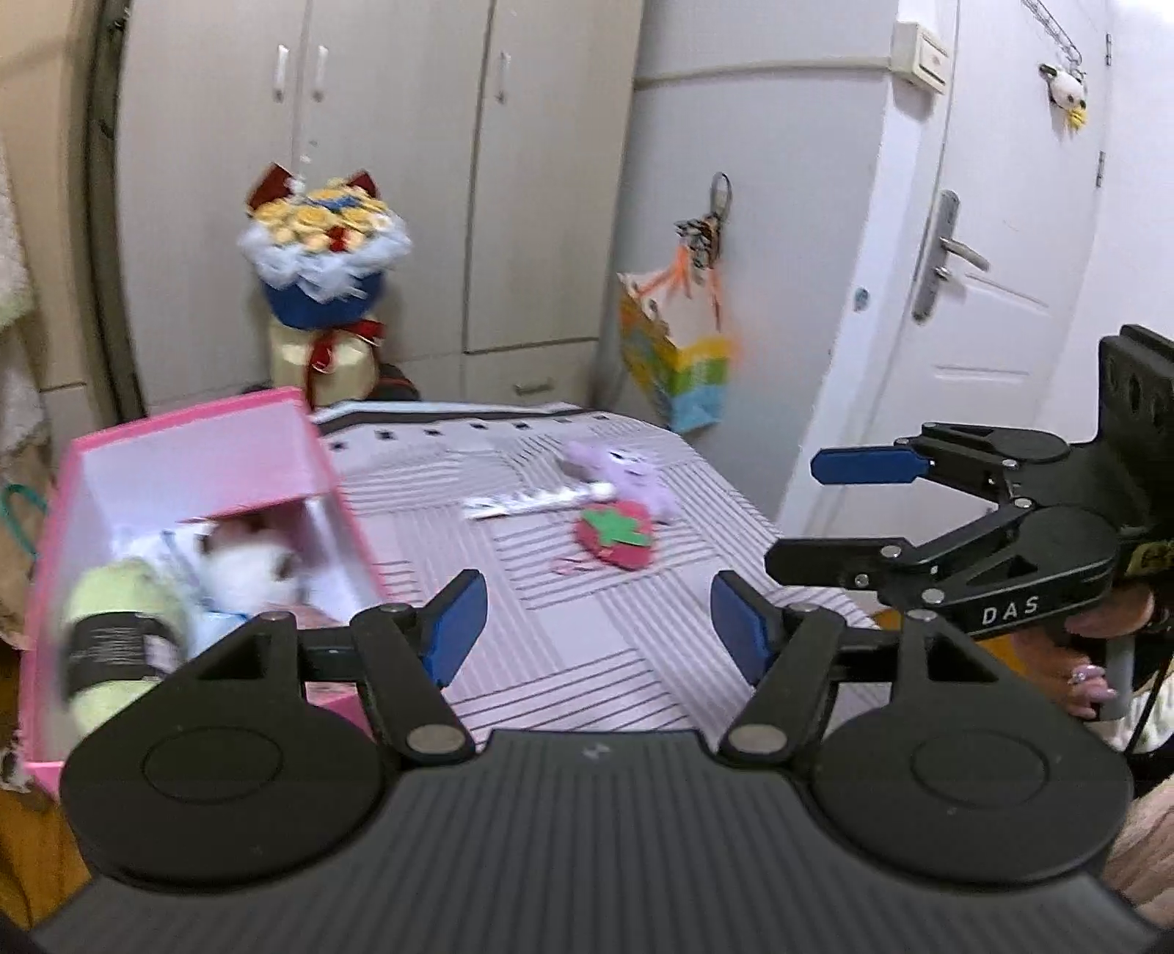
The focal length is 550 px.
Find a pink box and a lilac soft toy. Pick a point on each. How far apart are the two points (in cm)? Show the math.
Pink box: at (250, 452), depth ≈ 38.1 cm
Lilac soft toy: at (633, 475), depth ≈ 50.0 cm
Gap across the image ≈ 31.4 cm
Depth gap = 50.0 − 38.1 = 11.9 cm
Straight-line distance = √(gap across the image² + depth gap²) = √(31.4² + 11.9²) = 33.6 cm
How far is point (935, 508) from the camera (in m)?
1.150
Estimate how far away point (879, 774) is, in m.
0.049
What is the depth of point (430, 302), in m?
1.065
